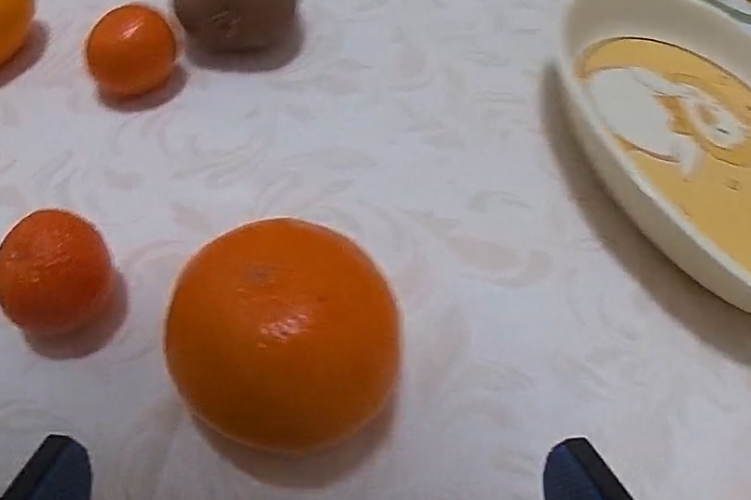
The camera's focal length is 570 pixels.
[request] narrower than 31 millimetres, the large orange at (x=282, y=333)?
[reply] No.
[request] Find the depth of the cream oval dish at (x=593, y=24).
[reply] The cream oval dish at (x=593, y=24) sits about 23 centimetres away.
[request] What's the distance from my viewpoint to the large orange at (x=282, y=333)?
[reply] The depth is 12 centimetres.
